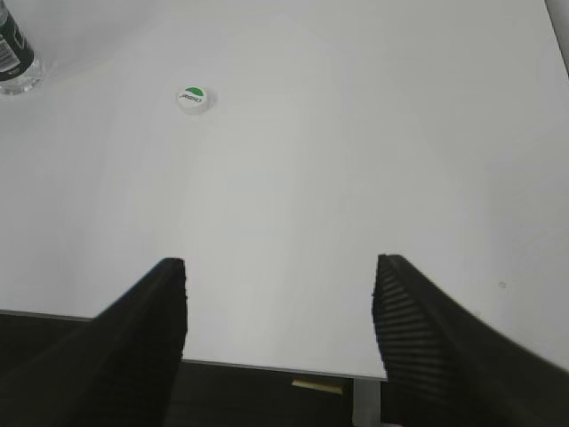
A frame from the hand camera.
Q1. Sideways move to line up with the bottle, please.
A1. It's 25.6 centimetres to the left.

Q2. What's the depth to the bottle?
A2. 44.2 centimetres from the camera.

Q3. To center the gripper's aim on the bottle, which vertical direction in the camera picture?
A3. Up.

